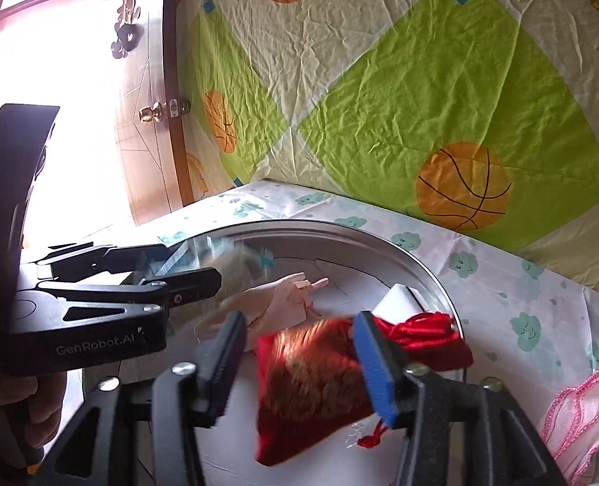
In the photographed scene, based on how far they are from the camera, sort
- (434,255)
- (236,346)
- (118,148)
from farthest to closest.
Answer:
1. (118,148)
2. (434,255)
3. (236,346)

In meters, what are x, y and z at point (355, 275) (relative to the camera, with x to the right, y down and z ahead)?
(0.058, 0.033, 0.273)

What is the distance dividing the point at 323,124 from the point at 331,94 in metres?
0.06

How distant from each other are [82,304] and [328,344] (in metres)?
0.11

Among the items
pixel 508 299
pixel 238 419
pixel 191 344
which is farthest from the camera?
pixel 508 299

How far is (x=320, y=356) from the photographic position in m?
0.11

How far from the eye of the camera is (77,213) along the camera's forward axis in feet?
5.87

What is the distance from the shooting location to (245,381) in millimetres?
181

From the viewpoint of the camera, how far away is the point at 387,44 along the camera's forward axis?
290 millimetres

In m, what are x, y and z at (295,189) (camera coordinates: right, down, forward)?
(-0.008, -0.113, 0.563)

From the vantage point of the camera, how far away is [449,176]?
1.086ft

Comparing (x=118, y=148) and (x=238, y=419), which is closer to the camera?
(x=238, y=419)

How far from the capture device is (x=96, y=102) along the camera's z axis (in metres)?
1.25

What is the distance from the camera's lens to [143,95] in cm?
69.8

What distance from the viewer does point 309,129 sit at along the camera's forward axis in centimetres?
45.6

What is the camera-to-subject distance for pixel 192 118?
704 mm

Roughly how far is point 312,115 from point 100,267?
0.41 m

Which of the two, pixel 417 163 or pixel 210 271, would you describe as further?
pixel 417 163

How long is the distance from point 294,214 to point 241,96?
30.5cm

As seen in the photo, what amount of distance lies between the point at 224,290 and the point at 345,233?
141mm

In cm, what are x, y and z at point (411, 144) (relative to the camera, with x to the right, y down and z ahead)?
(16.3, -14.5, 34.8)

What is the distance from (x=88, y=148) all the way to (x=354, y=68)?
2.26 m

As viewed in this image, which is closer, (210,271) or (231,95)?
(210,271)
